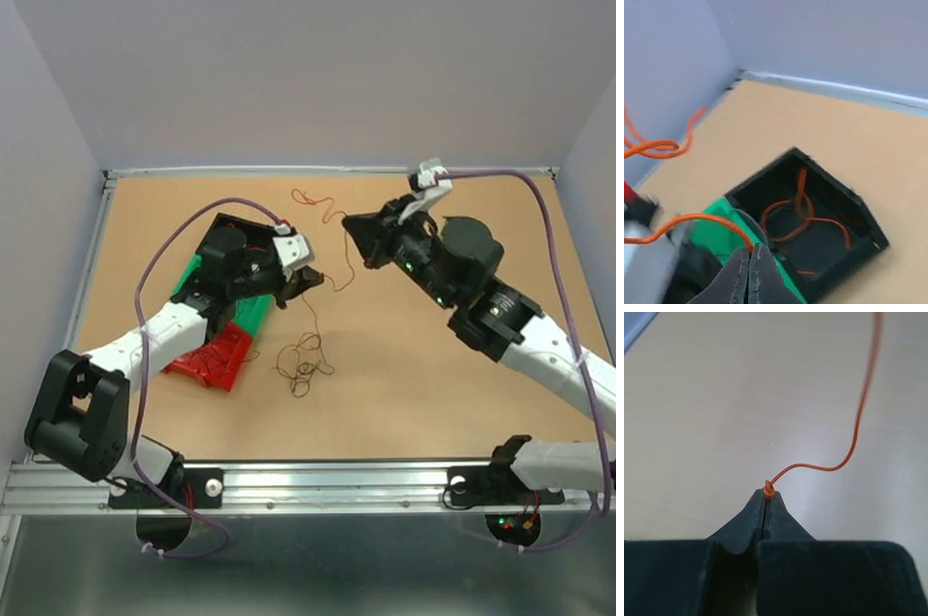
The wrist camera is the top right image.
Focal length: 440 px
Distance to the surface at column 793, row 171 exceeds distance to the black bin at column 869, row 234 by how much? A rough figure will do.
90 millimetres

From the camera's point of view, is the surface at column 902, row 53 or the surface at column 914, row 298 farther away?
the surface at column 902, row 53

Give me the depth of the surface at column 895, row 141. A rough figure will do.
669 millimetres

quick check: the surface at column 657, row 271 or the surface at column 856, row 239 closer to cam?
the surface at column 657, row 271

Give me the depth of the surface at column 890, row 180. A rough figure will do.
618 millimetres

How far would I have to move to get from the black bin at column 869, row 234 to the surface at column 793, row 171 in a straight line? A rough figure will do.
143 millimetres

